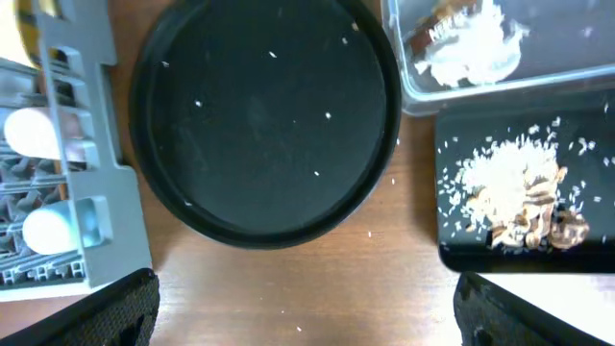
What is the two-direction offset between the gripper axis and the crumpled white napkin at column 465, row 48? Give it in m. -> 0.170 m to the right; 0.054 m up.
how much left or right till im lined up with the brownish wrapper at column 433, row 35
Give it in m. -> 0.138 m to the right.
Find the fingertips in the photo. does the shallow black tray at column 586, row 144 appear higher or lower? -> Higher.
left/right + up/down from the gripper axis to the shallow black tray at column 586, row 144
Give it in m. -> 0.314 m to the right; 0.044 m down.
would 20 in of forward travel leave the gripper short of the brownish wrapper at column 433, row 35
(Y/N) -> N.
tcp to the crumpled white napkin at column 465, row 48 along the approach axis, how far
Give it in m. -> Approximately 0.286 m.
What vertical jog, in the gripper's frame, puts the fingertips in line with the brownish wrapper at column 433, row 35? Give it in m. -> 0.067 m up.
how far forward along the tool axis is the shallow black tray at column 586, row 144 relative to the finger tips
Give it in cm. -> Approximately 25.8 cm.
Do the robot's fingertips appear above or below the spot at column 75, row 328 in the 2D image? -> Above.
